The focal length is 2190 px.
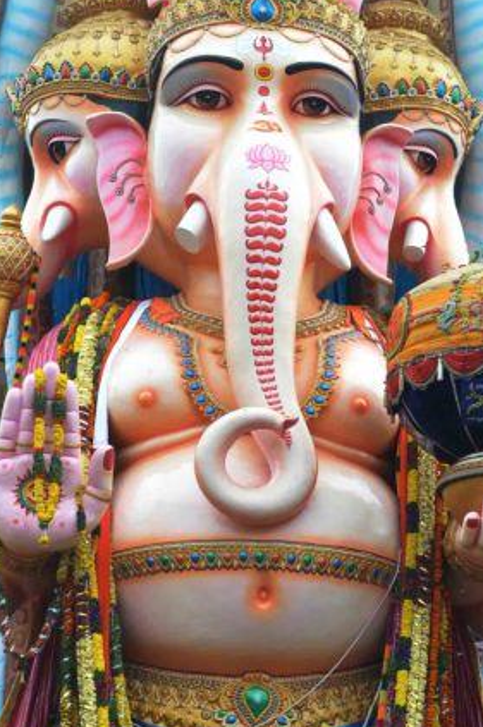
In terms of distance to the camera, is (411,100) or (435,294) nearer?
(435,294)

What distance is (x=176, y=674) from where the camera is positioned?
9468 millimetres

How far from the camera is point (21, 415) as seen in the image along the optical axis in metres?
8.84

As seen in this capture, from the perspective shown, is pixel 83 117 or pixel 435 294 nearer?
pixel 435 294

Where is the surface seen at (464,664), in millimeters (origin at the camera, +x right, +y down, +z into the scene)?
(999, 1344, 9723)

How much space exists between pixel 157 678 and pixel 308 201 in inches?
85.7

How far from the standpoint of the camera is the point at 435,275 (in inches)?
394

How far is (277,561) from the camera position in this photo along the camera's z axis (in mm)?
9260

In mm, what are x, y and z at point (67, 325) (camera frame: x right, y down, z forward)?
(-795, -172, 10095)

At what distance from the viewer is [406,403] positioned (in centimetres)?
885

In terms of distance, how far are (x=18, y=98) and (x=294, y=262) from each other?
1.97 m

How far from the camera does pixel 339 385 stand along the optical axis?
964 centimetres

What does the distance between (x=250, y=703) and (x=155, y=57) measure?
297 centimetres

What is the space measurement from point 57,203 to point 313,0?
1.53 meters

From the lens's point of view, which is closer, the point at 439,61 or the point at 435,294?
the point at 435,294

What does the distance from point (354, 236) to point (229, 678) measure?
2155 millimetres

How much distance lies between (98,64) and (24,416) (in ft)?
7.65

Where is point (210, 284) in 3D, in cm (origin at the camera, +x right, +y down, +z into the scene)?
(-14, -36, 994)

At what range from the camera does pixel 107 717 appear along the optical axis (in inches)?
358

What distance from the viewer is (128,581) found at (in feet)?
30.9

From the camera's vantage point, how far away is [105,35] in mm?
10628
